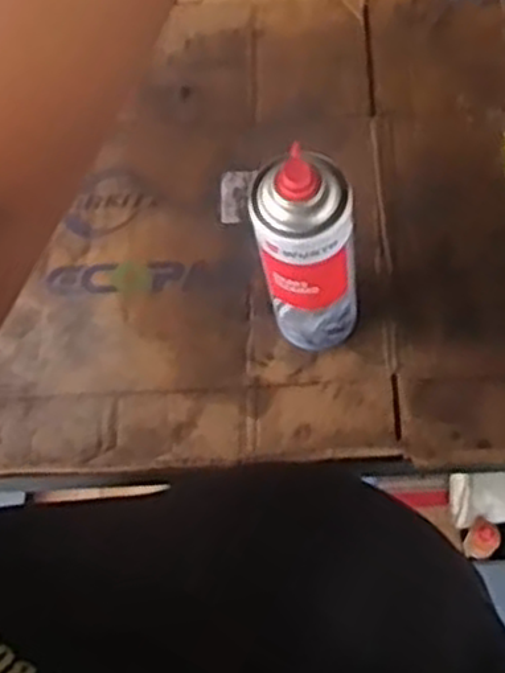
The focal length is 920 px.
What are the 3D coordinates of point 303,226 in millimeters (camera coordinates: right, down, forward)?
(32, -69, 571)

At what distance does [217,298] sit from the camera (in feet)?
2.527

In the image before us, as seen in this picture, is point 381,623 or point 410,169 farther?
point 410,169

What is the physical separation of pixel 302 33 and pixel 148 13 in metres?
0.599

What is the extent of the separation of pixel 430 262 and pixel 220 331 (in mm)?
184

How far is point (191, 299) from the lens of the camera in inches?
30.36

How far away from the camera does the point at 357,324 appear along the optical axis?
74.3cm

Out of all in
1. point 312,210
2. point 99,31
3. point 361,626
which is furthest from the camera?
point 312,210

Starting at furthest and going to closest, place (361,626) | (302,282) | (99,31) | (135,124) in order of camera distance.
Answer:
1. (135,124)
2. (302,282)
3. (361,626)
4. (99,31)

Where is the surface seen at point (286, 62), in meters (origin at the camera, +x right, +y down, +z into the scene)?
(0.032, -0.257, 0.841)

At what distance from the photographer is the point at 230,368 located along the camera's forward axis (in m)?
0.747

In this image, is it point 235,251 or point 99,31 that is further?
point 235,251

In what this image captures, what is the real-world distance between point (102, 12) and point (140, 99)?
58.6 cm

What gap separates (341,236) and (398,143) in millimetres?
258

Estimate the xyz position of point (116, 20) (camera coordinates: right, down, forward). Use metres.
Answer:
(-0.041, -0.096, 0.274)

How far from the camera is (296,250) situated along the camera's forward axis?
22.82 inches

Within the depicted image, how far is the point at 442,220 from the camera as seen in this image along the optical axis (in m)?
0.774

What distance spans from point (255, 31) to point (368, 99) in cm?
13.1

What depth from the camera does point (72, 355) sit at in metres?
0.764

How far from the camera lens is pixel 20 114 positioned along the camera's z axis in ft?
0.931

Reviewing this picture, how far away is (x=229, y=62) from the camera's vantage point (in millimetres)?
848

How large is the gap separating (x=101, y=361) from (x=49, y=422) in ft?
0.202

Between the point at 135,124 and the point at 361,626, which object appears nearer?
the point at 361,626
